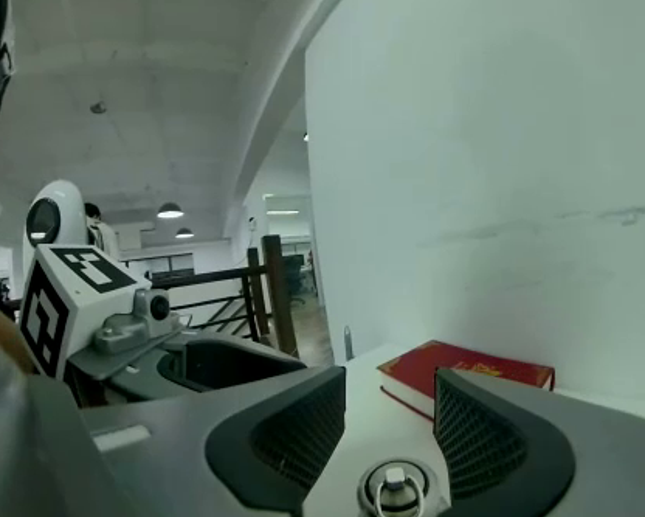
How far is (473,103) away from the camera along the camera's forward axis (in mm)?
334

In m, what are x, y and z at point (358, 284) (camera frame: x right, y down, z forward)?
(0.120, 0.089, 0.778)

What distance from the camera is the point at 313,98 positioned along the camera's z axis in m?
0.979

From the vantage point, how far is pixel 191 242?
21.980ft

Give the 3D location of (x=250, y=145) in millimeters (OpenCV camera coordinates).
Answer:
(-752, -1104, 2249)

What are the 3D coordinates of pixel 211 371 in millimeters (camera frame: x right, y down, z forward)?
(-91, 88, 177)

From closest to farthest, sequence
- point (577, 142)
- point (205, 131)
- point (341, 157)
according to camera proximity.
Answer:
point (577, 142), point (341, 157), point (205, 131)

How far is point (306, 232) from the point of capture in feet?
17.856

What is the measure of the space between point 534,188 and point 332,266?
0.750m

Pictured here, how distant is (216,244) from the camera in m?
6.802

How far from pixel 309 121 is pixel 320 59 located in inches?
11.68

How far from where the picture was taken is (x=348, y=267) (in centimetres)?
83.0

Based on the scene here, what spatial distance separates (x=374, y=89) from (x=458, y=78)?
0.301 meters

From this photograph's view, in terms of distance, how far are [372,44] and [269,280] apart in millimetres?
1941

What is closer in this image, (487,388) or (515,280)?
(487,388)

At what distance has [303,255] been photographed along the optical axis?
5511 mm

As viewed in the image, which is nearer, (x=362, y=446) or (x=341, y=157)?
(x=362, y=446)

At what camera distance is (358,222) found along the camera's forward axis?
2.412ft

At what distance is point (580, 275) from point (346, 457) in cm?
44.7

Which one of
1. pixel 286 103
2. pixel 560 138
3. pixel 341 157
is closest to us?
pixel 560 138

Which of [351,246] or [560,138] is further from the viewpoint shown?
[351,246]

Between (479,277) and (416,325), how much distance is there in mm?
230

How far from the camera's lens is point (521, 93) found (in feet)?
0.810
